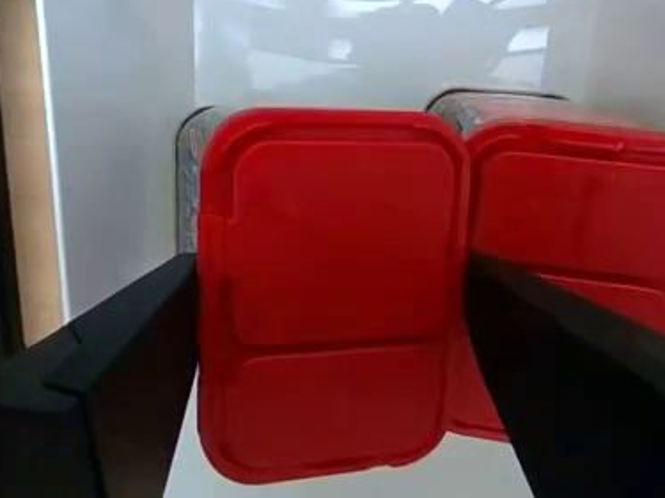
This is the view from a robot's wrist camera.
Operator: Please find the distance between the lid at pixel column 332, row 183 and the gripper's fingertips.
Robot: 2.5 cm
